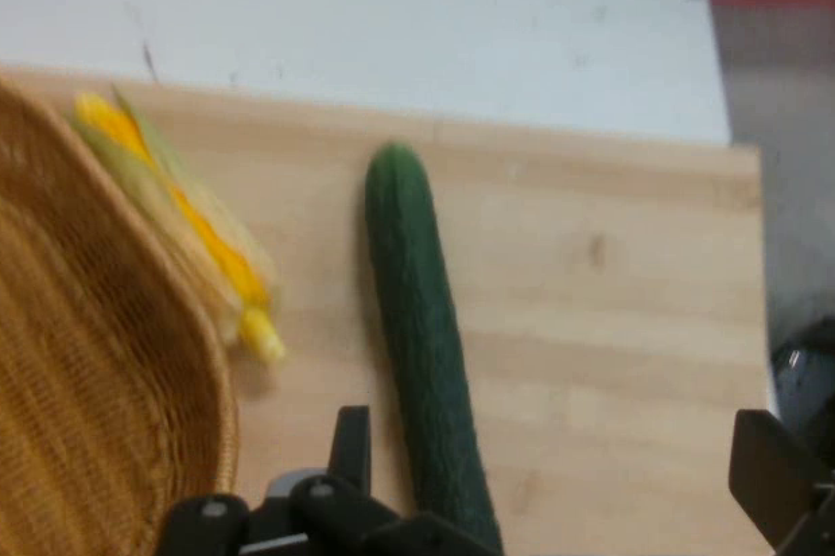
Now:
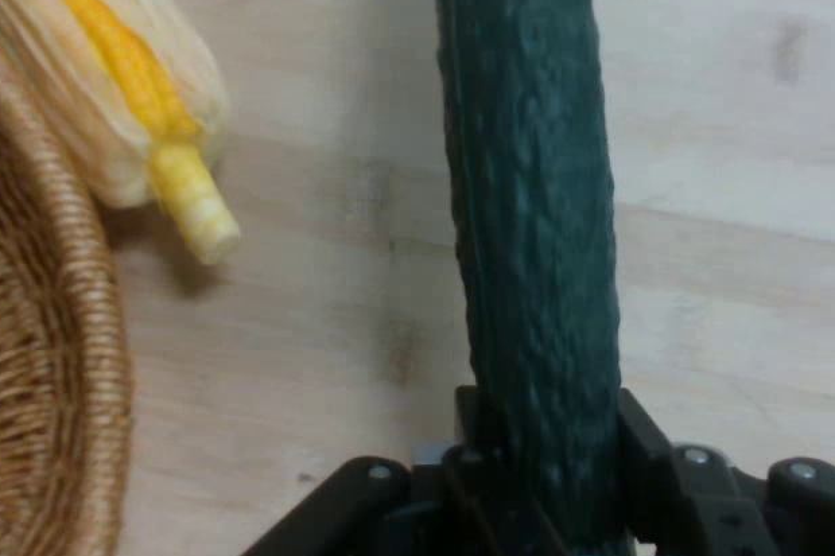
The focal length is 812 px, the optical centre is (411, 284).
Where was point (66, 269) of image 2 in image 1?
[208, 367]
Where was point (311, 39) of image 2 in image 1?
[329, 251]
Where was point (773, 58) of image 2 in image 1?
[591, 252]
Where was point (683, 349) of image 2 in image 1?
[555, 417]
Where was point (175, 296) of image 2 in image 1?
[250, 401]
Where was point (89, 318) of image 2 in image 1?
[220, 392]
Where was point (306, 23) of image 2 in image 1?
[326, 243]
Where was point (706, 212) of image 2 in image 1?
[561, 337]
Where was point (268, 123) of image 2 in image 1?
[305, 298]
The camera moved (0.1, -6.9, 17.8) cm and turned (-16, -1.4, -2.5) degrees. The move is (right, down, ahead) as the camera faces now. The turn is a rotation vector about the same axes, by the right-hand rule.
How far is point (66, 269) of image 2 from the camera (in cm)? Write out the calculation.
In image 1: (208, 367)
Lens distortion: small
With the camera's turn undone = (208, 367) rotated by (16, 1.4, 2.5) degrees = (228, 130)
Disparity in x = 228 - 66 = 162 px
Pixels from centre = 228 - 411 = -183 px
Depth = (focal length * move right - pixels from centre * move ahead) / disparity = (812 * 0.1 - (-183) * 17.8) / 162 = (81.2 - (-3257.4)) / 162 = 3338.6 / 162 = 20.6 cm
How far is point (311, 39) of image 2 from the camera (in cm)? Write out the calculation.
In image 1: (329, 251)
Lens distortion: small
With the camera's turn undone = (329, 251) rotated by (16, 1.4, 2.5) degrees = (352, 12)
Disparity in x = 352 - 311 = 41 px
Pixels from centre = 352 - 411 = -59 px
Depth = (focal length * move right - pixels from centre * move ahead) / disparity = (812 * 0.1 - (-59) * 17.8) / 41 = (81.2 - (-1050.2)) / 41 = 1131.4 / 41 = 27.6 cm
